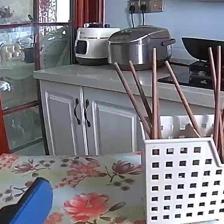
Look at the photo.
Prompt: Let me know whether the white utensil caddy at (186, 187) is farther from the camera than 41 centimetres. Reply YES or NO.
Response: NO

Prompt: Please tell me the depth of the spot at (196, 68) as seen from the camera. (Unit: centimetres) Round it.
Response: 93 centimetres

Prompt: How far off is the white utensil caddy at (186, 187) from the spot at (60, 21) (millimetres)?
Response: 1565 millimetres

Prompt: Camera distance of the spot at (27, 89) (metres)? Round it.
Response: 1.52 metres

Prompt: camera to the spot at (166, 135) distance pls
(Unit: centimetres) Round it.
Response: 36 centimetres

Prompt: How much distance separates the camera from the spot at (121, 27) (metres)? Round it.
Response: 1.59 metres

